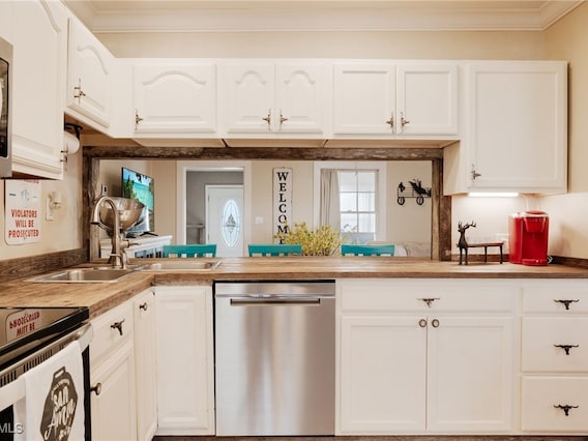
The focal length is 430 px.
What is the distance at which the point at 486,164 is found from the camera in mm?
2489

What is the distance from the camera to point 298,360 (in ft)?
7.20

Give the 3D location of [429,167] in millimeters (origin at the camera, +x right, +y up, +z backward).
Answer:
(1541, 609, -4938)

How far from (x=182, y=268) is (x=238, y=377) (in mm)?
801

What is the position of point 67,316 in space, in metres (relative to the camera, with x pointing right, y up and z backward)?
(-0.66, -0.28, -1.24)

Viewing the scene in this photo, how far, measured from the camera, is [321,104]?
2448 millimetres

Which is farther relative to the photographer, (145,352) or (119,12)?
(119,12)

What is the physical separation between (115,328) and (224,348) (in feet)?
2.28

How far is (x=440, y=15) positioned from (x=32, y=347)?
2.78 meters

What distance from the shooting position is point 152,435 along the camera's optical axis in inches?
82.0

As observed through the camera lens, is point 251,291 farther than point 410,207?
No

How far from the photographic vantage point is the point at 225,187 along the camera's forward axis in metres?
7.33

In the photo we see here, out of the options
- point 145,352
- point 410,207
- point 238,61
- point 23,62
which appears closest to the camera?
point 23,62

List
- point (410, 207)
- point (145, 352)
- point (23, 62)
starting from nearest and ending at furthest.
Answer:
point (23, 62) < point (145, 352) < point (410, 207)

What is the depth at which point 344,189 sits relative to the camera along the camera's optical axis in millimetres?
4876

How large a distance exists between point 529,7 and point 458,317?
1.94m

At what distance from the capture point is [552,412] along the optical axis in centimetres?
223

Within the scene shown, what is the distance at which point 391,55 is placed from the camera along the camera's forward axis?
2.75 m

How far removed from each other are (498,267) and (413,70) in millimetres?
1205

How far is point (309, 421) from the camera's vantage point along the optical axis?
2.21m

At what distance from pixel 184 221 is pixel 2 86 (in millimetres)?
3955

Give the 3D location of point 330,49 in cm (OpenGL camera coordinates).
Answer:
(23, 110, -276)

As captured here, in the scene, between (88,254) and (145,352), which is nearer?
(145,352)
